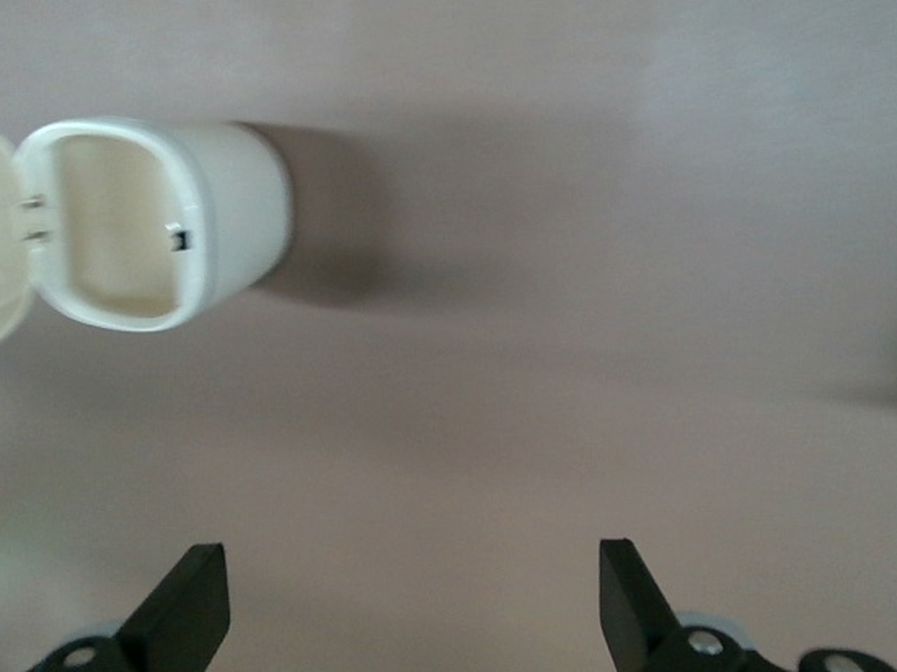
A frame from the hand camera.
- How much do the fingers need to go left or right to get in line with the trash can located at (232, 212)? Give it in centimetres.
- 13.7 centimetres to the left
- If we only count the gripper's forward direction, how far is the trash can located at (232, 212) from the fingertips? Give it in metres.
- 0.260 metres
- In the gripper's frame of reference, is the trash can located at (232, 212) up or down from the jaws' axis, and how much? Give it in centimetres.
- 8.9 centimetres up
